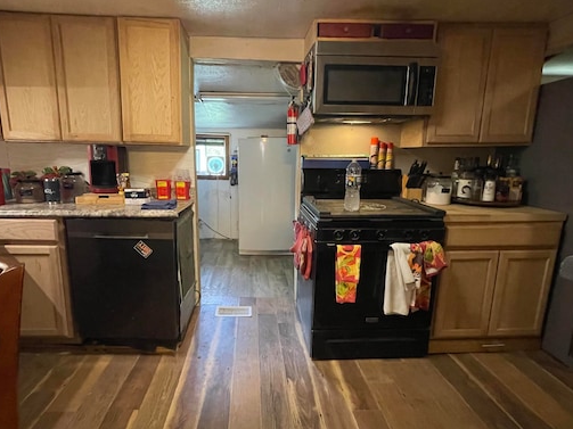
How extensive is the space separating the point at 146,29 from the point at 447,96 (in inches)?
78.7

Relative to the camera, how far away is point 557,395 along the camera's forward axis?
1.77 m

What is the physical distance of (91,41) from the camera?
181cm

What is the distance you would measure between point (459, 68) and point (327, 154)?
3.24ft

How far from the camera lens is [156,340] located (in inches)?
75.4

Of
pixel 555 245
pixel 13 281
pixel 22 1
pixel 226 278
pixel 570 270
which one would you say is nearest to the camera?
pixel 13 281

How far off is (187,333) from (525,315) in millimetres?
2206

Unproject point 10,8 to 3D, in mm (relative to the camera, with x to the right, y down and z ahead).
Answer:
(-1659, -1241, 1678)

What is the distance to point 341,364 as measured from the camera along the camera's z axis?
1.91 meters

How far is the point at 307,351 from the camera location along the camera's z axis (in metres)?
2.00

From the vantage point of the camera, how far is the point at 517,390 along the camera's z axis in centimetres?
179

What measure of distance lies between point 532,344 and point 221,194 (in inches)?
144

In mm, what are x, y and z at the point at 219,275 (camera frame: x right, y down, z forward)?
(-727, 650, 3196)

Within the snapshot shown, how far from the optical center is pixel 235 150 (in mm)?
4400

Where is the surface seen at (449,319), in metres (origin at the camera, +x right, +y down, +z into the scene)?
(1.00, 0.65, 2.02)

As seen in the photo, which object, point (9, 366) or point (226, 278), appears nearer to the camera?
point (9, 366)

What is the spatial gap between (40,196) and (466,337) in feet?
9.81

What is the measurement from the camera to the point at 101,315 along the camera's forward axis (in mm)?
1780

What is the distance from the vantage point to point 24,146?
6.93 feet

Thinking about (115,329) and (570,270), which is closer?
(570,270)

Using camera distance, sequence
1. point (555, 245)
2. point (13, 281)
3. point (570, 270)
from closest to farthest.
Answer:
point (13, 281) < point (570, 270) < point (555, 245)

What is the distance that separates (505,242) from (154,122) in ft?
7.60

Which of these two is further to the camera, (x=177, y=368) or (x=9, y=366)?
(x=177, y=368)
